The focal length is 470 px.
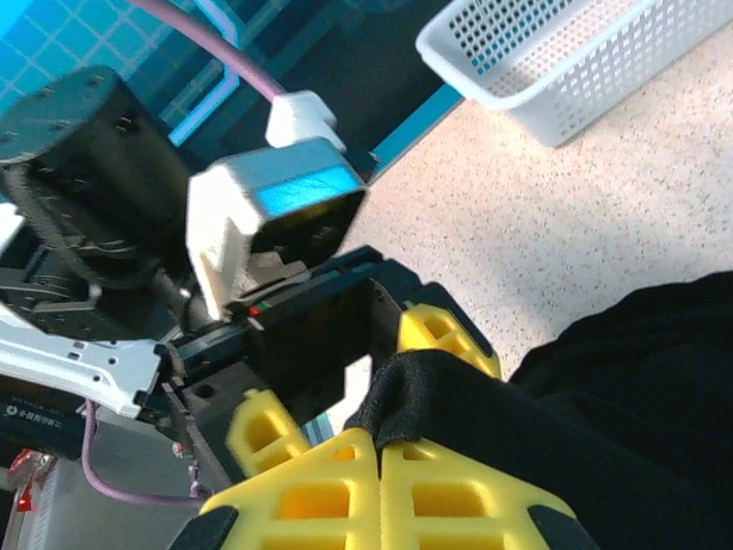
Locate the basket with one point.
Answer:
[587, 62]

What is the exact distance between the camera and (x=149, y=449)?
64.1 cm

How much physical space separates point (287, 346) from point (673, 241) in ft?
1.101

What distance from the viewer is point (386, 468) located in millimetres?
73

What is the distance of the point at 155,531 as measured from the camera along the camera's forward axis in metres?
0.541

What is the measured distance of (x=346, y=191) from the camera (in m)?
0.135

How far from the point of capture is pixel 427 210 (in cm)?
56.2

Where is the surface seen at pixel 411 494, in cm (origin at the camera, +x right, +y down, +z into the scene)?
(0.6, 3.2, 6.6)

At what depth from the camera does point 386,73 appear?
0.675m

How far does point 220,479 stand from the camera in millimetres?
127

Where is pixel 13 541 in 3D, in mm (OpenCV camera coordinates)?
(-546, 412, 721)

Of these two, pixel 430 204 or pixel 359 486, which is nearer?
pixel 359 486

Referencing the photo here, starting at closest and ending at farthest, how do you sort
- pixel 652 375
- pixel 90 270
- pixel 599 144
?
pixel 90 270, pixel 652 375, pixel 599 144

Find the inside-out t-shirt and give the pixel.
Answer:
[611,396]

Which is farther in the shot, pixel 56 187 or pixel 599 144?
pixel 599 144

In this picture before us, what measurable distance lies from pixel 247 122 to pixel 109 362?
1.252ft

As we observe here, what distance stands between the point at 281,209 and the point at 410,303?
0.077 metres

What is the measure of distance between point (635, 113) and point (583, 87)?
7.2cm

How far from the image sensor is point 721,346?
27.5 centimetres
